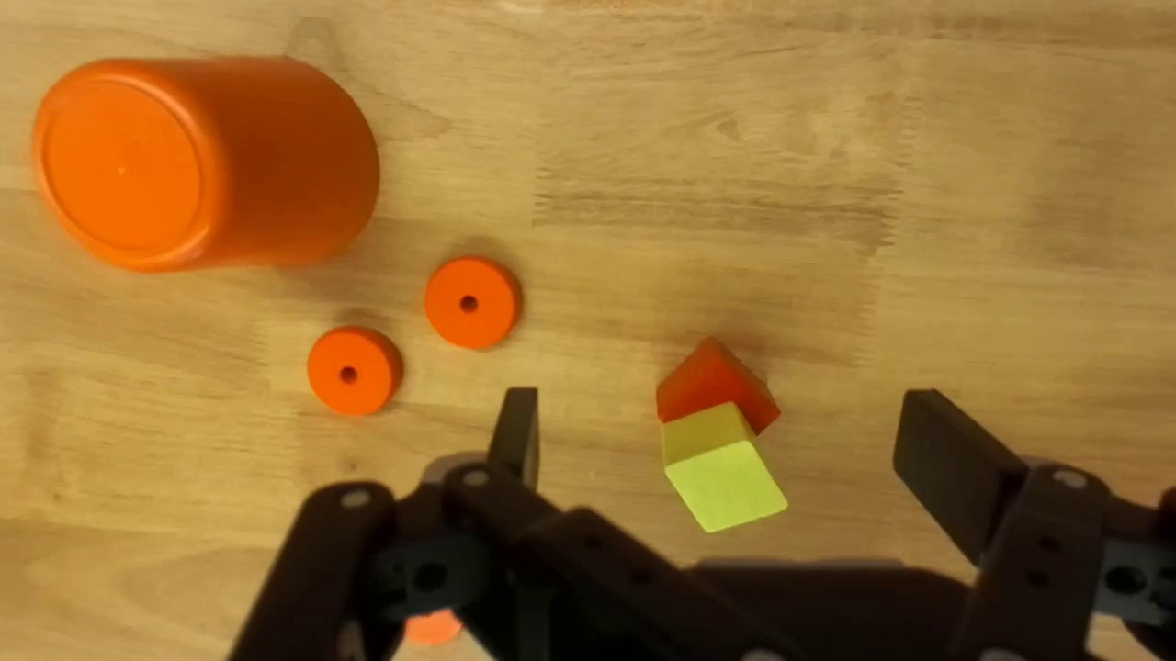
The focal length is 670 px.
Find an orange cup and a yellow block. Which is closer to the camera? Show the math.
Orange cup: pixel (217, 166), depth: about 18.3 cm
Yellow block: pixel (721, 477), depth: about 21.4 cm
Depths: 18.3 < 21.4
Closer: orange cup
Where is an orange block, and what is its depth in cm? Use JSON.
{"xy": [707, 381], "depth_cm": 24.0}
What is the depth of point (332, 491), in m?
0.107
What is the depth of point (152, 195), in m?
0.183
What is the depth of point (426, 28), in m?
0.244
